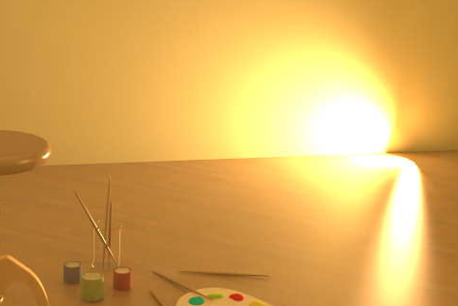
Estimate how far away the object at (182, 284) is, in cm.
282.5
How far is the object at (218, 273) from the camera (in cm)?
294.7
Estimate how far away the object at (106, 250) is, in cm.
294.0
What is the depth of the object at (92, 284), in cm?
269.8
